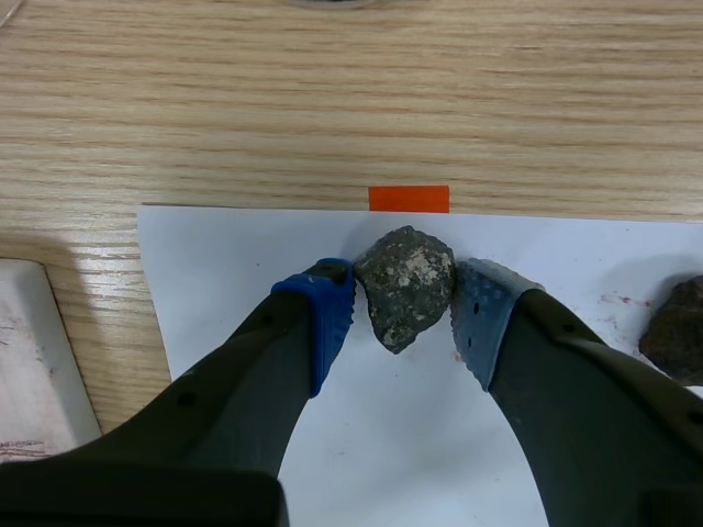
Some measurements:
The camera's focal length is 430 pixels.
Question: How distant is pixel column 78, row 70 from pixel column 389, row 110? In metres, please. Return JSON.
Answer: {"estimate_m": 0.075}

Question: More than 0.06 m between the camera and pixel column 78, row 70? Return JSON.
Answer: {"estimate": true}

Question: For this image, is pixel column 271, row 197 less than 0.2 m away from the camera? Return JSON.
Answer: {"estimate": true}

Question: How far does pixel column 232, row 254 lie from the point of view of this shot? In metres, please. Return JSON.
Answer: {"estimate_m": 0.120}

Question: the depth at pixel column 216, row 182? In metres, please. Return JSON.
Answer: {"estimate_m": 0.112}

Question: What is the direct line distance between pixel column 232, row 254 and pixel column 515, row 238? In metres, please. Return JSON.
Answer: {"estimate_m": 0.077}

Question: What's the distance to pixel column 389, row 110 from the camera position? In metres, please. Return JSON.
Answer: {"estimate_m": 0.102}

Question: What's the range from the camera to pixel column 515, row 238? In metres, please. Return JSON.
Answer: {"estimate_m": 0.114}

